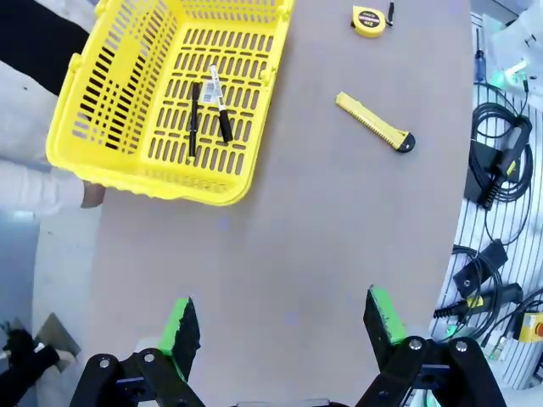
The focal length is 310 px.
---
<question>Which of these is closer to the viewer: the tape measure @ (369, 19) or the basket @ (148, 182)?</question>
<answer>basket</answer>
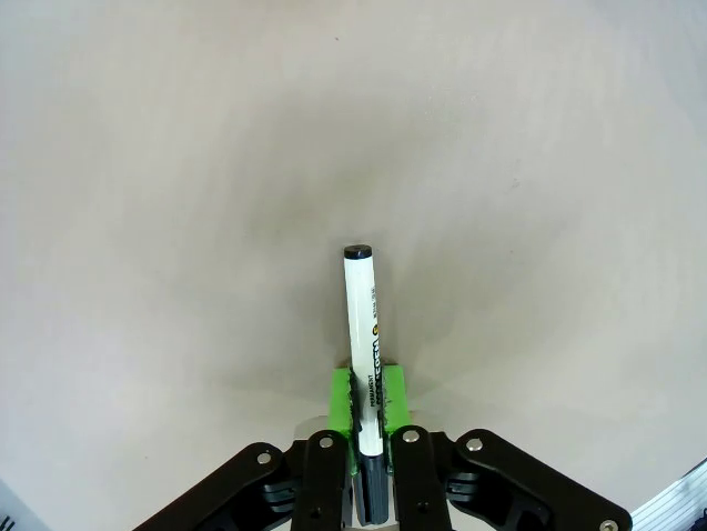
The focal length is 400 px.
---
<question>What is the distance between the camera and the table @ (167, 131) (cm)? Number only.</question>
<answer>13.2</answer>
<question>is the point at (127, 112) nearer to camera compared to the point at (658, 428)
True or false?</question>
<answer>true</answer>
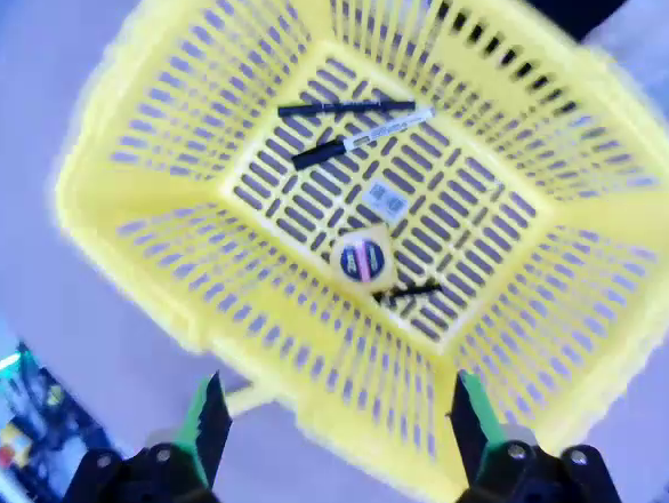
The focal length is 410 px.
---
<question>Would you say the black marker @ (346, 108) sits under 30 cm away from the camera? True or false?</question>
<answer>false</answer>
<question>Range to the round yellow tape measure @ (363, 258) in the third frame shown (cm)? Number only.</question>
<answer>37.2</answer>
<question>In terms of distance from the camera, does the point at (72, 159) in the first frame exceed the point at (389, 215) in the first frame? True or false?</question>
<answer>false</answer>
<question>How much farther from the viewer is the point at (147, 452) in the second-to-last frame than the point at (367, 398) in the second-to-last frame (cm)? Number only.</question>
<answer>3.4</answer>
